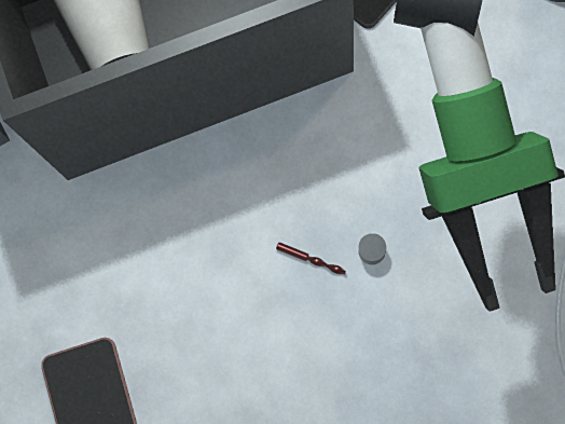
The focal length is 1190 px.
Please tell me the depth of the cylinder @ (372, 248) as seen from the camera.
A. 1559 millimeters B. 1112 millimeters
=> B
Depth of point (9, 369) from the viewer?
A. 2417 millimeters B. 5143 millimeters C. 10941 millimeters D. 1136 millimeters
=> D
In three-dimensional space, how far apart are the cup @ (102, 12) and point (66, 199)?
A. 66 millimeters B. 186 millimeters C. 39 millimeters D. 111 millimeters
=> B
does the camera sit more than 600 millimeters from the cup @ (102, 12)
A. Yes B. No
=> A
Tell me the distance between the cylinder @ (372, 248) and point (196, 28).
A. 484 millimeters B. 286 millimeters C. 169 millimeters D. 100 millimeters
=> B
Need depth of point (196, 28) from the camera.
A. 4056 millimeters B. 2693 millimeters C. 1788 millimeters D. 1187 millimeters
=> D
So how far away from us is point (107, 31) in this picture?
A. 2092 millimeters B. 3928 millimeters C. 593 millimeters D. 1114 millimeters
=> D
